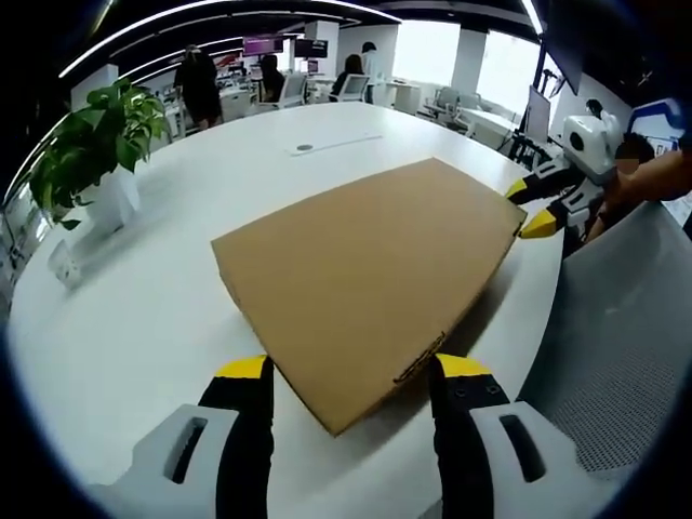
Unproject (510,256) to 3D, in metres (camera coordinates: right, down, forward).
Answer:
(0.251, -0.002, 0.304)

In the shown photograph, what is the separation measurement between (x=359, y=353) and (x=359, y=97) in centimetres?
333.6

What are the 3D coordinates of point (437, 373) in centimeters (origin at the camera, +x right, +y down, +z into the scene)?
(4.0, 5.6, 9.5)

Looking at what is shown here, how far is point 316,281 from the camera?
0.440ft

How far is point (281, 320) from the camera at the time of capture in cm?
11.5

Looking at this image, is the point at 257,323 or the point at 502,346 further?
the point at 502,346

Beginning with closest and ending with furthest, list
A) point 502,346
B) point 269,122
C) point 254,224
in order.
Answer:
point 254,224, point 502,346, point 269,122

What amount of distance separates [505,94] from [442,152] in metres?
4.692

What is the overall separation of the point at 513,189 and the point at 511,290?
135mm

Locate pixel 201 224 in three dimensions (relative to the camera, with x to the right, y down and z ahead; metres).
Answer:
(-0.243, -0.053, 0.304)

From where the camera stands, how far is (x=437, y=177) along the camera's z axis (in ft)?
0.783

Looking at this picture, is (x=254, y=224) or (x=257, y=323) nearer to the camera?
(x=257, y=323)

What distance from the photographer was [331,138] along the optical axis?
0.571 meters

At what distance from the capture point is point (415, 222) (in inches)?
7.09

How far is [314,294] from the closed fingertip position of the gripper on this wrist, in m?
0.036

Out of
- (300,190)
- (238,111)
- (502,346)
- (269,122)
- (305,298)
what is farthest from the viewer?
(238,111)

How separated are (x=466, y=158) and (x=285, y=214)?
0.621m

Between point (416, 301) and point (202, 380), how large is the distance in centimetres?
20.5

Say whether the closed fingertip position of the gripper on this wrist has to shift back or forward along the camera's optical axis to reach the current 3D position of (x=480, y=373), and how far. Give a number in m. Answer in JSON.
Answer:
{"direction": "back", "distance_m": 0.043}

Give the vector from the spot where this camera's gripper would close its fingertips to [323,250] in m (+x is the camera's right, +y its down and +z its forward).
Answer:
(-0.017, -0.055, 0.027)

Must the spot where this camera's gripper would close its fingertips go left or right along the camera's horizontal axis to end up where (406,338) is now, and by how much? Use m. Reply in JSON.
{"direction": "right", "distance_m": 0.030}

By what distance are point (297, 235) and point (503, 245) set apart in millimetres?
174

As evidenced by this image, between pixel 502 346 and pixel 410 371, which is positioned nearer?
pixel 410 371

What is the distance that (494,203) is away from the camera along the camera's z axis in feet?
0.722

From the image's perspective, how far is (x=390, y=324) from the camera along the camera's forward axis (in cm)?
11.9

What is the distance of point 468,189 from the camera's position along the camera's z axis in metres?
0.231

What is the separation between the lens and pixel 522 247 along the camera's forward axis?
32.4cm
